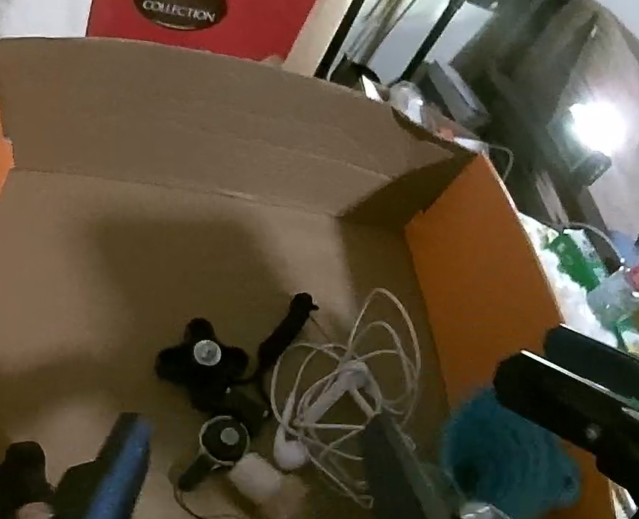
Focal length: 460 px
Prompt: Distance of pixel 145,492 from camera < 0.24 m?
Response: Yes

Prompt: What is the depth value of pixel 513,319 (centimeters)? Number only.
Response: 24.1

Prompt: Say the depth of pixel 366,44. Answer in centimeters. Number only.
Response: 110.4

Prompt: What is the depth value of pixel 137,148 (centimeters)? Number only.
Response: 24.7

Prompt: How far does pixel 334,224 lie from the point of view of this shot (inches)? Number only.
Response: 12.5

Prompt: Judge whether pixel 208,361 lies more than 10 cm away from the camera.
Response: Yes

